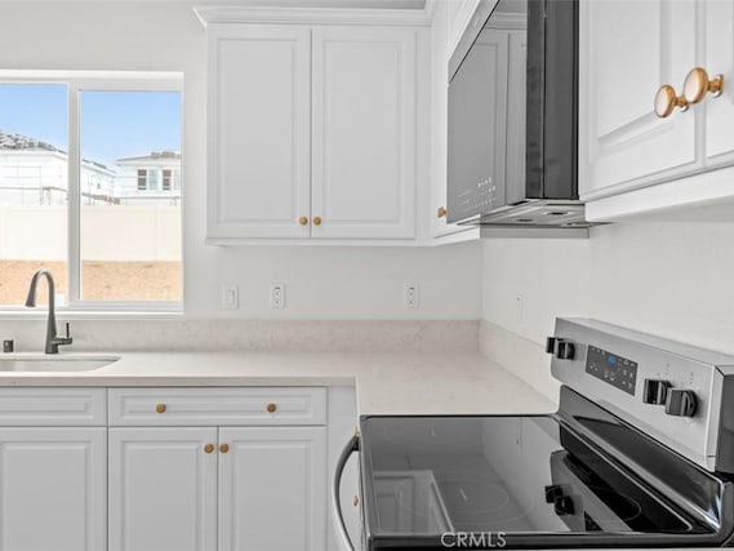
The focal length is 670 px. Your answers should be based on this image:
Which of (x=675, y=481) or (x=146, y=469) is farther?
(x=146, y=469)

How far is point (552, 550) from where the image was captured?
96 cm

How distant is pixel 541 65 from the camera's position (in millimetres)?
1048

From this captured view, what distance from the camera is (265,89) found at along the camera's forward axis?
2.59 m

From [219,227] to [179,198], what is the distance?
56cm

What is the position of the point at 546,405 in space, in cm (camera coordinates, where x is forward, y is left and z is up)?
(190, -51, -37)

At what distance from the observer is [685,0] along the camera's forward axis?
72cm

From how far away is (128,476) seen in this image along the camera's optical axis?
2.35 m

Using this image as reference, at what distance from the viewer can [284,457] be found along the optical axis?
237 centimetres

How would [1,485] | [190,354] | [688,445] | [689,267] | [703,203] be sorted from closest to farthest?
1. [703,203]
2. [688,445]
3. [689,267]
4. [1,485]
5. [190,354]

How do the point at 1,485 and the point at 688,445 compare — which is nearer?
the point at 688,445

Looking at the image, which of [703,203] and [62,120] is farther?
[62,120]

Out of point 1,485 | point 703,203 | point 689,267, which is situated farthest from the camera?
point 1,485

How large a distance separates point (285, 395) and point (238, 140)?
1.00m

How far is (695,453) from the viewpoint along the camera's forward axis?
1.03m

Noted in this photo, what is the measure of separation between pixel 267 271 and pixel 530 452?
1.77m

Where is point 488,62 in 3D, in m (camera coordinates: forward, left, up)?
(1.34, -0.24, 0.43)

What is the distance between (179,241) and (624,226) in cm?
211

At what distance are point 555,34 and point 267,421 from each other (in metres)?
1.72

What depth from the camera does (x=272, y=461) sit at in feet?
7.77

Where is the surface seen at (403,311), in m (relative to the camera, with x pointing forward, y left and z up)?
(2.98, -0.16, -0.16)

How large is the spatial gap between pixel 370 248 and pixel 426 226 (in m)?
0.39

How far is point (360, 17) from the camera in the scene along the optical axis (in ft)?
8.49
